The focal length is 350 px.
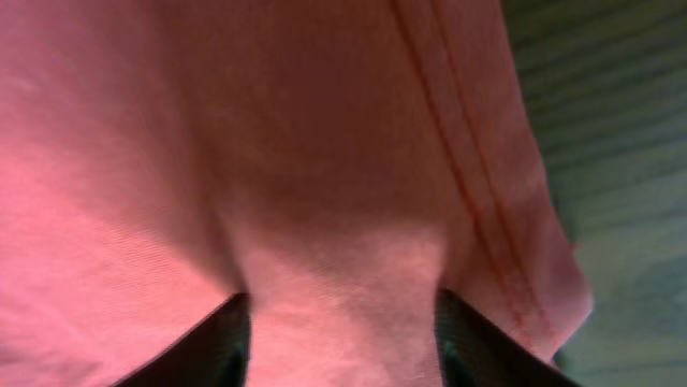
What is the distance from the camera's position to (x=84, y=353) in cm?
11.8

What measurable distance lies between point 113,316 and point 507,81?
0.418 feet

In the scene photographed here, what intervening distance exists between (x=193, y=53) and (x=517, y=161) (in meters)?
0.074

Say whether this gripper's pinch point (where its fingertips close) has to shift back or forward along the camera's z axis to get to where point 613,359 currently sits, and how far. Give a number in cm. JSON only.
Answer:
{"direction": "forward", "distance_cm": 2.8}

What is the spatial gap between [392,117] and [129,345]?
0.113 m

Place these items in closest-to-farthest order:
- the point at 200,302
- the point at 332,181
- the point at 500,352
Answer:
the point at 500,352 < the point at 332,181 < the point at 200,302

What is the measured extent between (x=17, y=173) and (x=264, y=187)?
60 millimetres

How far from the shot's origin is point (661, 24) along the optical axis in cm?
6.7

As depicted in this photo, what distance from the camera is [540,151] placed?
81 mm

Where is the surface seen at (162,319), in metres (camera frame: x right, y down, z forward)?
(-0.056, 0.040, 0.108)

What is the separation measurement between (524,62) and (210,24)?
63mm

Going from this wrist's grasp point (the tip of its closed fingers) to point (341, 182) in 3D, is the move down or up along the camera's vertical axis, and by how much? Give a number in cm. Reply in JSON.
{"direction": "up", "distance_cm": 3.7}

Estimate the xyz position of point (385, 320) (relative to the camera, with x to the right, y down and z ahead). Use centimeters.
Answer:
(1.4, 3.9, 10.6)

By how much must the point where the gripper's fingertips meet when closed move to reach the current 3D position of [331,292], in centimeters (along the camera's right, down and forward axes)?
(-0.2, -0.6, 0.5)

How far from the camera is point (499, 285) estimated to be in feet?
0.320

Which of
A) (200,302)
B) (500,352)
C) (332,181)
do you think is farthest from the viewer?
(200,302)

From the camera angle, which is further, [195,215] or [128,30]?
[195,215]

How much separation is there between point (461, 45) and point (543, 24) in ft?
0.056

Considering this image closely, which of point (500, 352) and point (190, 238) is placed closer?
point (500, 352)

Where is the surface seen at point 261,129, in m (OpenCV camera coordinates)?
(-0.017, -0.014, 0.077)

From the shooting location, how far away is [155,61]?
6.9cm

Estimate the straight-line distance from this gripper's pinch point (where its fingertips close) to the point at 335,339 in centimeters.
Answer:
2.0

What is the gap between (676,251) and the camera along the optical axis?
96mm

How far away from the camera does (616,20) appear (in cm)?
6.7

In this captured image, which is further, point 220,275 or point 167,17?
point 220,275

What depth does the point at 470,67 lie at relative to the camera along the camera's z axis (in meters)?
0.069

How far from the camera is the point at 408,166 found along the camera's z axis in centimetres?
8.0
